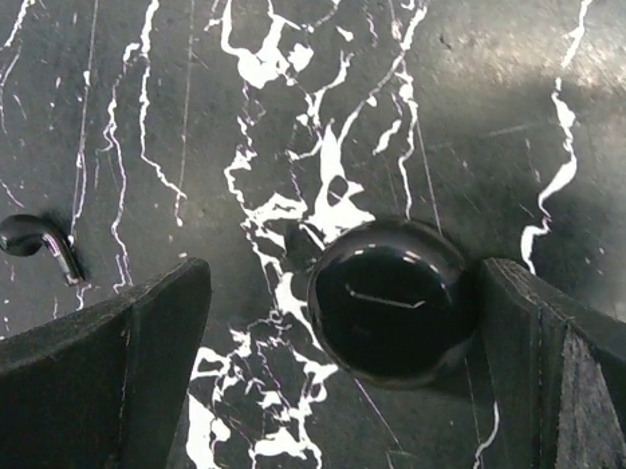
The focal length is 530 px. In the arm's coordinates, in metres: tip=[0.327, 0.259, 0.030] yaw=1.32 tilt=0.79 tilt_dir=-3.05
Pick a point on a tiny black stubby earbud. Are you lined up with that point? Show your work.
Tiny black stubby earbud: at (20, 233)
Spot straight below the gripper: (343, 268)
Error right in the image ~ -0.121 m
Error up in the image ~ 0.001 m
Image right, in the arm's axes = (cos(yaw), sin(yaw)) = (cos(1.32), sin(1.32)) = (0.248, 0.969)
Image up, in the arm's axes = (-sin(yaw), cos(yaw)) = (-0.969, 0.248)
Move = error right * image right + error up * image up = -0.121 * (0.248, 0.969) + 0.001 * (-0.969, 0.248) = (-0.031, -0.117) m
Target = tip + move = (0.327, 0.259) + (-0.031, -0.117) = (0.296, 0.142) m
Length of the move = sqrt((-0.031)**2 + (-0.117)**2) = 0.121 m
Lined up (within 0.02 m)? 0.121 >= 0.02, so no
